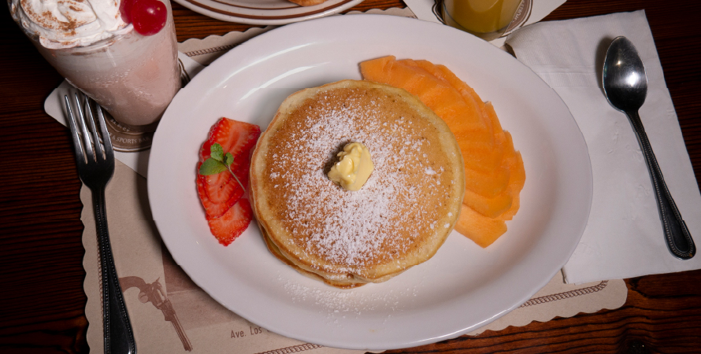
Judging from the image, how far is the white ceramic plate at (x=425, y=285) from the pancake at (x=365, y=212)? Answer in meters.

0.075 m

Which one is physically bigger: the spoon bowl, or the silver spoon?

The silver spoon

How far is the silver spoon at (x=630, y=101) to the spoon bowl at (x=624, y=76)? Answer in meters.

0.020 m

The sliced strawberry at (x=231, y=138) to the fanned melon slice at (x=472, y=139), how far? Answer in meters.

0.175 m

How do the silver spoon and the pancake at (x=365, y=212) compare, which is closer to the camera?

The pancake

